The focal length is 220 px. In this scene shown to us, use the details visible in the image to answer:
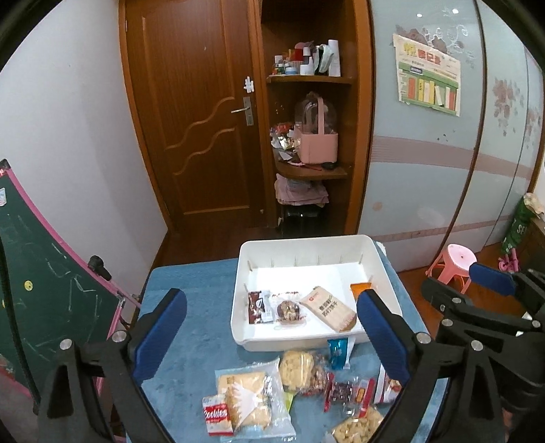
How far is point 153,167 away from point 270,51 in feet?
3.69

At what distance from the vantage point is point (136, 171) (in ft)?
4.10

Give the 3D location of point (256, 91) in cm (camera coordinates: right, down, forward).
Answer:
(-9.2, -79.1, 115.3)

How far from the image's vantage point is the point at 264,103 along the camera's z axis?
120.3 cm

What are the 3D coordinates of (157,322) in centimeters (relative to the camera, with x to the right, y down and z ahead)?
(-5.0, 4.3, 7.8)

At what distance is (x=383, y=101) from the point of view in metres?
0.66

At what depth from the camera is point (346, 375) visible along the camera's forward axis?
1.042ft

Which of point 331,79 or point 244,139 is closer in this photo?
point 331,79

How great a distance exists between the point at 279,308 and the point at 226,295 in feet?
0.44

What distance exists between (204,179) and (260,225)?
0.58 metres

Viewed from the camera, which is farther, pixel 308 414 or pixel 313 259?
pixel 313 259

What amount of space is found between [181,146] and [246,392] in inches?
57.14

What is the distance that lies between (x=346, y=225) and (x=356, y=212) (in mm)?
85

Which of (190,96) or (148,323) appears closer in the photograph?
(148,323)

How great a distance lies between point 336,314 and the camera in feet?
1.36

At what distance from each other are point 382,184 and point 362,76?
18.97 inches

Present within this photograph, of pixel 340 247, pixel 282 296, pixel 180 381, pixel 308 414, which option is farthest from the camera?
pixel 340 247

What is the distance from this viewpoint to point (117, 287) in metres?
0.62

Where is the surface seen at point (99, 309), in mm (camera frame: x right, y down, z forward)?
(-574, 285, 510)

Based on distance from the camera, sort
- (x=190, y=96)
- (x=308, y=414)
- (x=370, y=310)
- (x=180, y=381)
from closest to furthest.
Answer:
(x=370, y=310) < (x=308, y=414) < (x=180, y=381) < (x=190, y=96)

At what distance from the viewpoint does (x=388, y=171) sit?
0.84 meters

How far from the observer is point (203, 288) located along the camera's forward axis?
508 mm

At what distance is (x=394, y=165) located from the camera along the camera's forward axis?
82.7 cm
